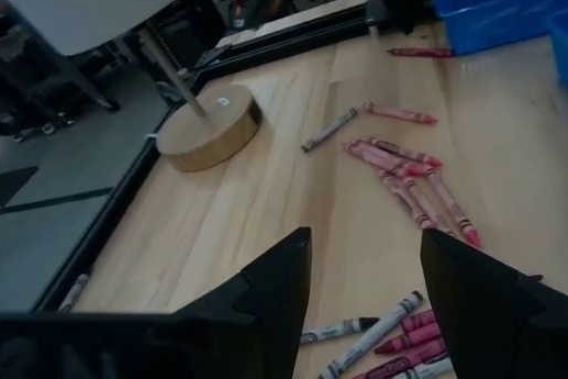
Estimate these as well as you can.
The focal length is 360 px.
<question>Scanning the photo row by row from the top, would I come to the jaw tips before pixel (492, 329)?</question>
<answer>yes</answer>
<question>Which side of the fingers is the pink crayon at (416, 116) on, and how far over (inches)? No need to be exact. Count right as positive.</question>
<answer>3</answer>
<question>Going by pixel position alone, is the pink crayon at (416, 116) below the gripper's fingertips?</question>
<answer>no</answer>
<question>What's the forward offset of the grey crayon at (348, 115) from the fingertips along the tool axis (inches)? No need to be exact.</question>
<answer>12</answer>
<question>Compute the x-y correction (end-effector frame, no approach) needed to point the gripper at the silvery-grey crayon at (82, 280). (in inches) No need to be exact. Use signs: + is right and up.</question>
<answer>[-11, -6]</answer>
